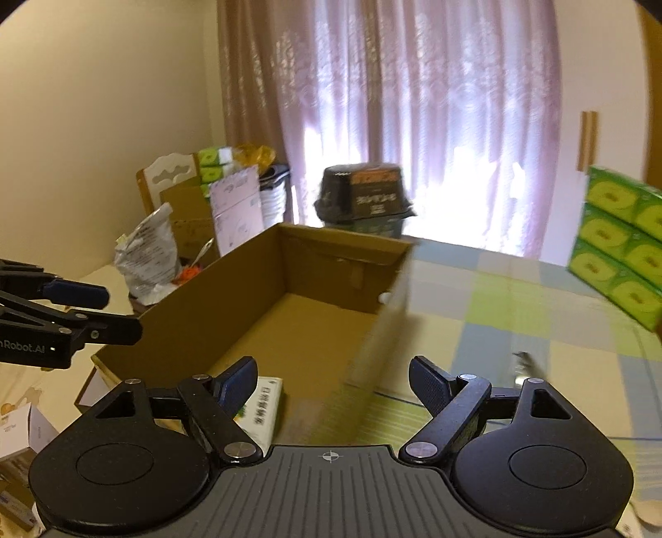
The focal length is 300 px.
Prompt: Depth estimate for the surface at <103, 160>, please.
Response: 45.4 inches

Prompt: Depth estimate for the surface at <212, 154>, please.
Response: 49.9 inches

Prompt: Depth estimate for the surface at <240, 179>, please.
Response: 47.7 inches

Prompt: Depth estimate for the surface at <543, 223>, please.
Response: 48.0 inches

Prompt: Depth estimate for the surface at <569, 330>, please.
Response: 15.7 inches

Prompt: Depth estimate for the surface at <159, 214>, please.
Response: 37.7 inches

Prompt: How far away from the viewer does the surface at <142, 248> sit?
Response: 37.7 inches

Prompt: What is the true 3D distance from the surface at <142, 248> to the surface at <543, 223>?
Response: 68.6 inches

